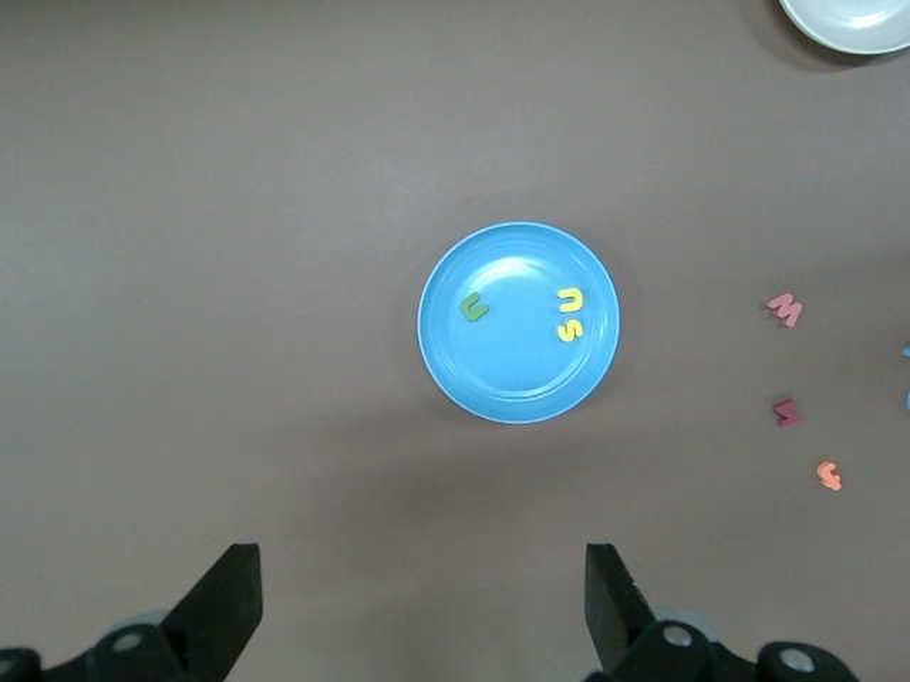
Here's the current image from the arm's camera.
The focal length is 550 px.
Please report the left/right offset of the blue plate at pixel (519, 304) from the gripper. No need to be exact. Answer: right 3 inches
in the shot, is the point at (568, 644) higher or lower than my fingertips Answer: lower
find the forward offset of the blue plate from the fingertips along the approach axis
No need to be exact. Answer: about 16 inches
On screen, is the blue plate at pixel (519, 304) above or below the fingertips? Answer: above
